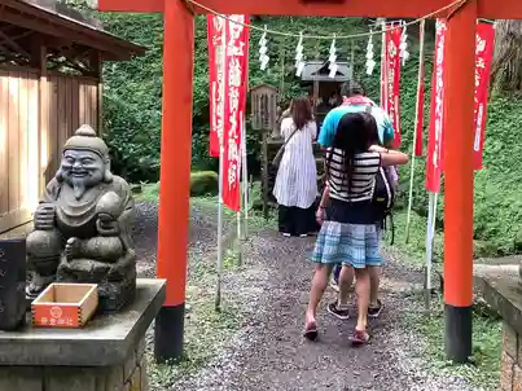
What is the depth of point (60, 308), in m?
3.188
